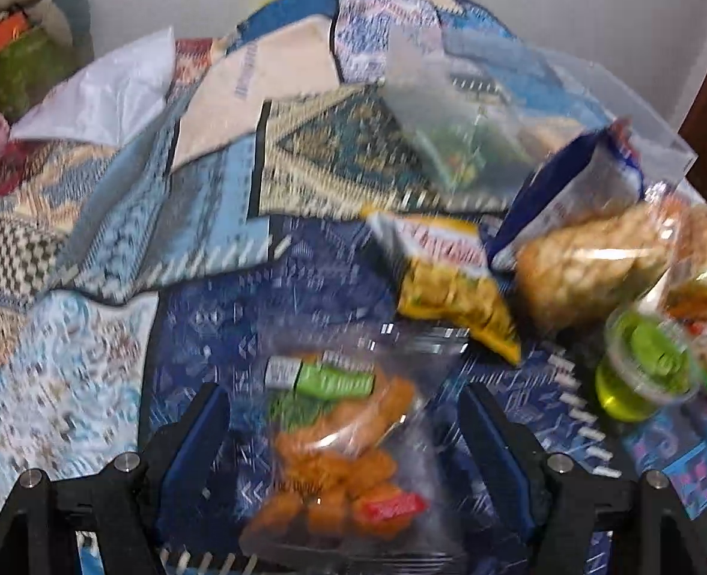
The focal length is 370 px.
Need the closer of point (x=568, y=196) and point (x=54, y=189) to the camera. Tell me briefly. Point (x=568, y=196).
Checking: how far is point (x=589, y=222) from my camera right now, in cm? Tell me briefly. It's roughly 13.8 centimetres from the lens.
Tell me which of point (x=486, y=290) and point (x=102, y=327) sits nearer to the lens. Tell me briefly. That's point (x=486, y=290).
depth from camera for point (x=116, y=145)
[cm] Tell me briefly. Around 56.9 centimetres.
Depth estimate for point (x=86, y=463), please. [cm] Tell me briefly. 12.9 centimetres, roughly.
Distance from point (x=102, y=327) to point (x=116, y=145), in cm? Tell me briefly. I'd say 58.1 centimetres.
